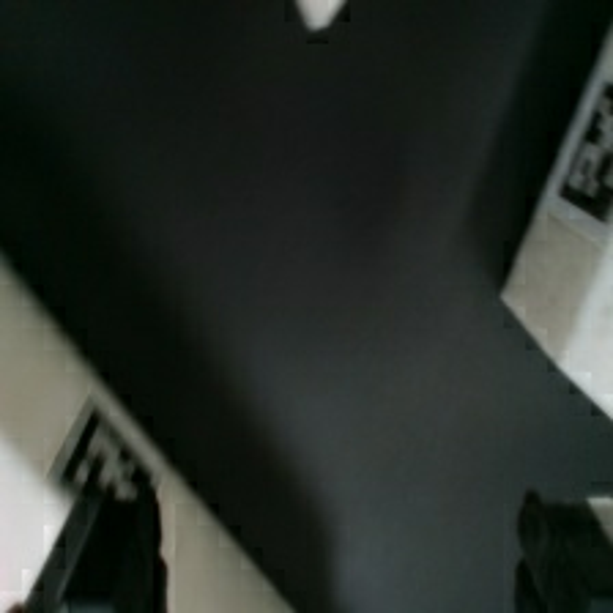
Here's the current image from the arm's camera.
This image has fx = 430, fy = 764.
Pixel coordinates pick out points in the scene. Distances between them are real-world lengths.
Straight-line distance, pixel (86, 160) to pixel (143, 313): 2.8cm.
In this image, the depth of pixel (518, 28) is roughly 12.1cm.
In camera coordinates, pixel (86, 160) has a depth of 11.9cm.
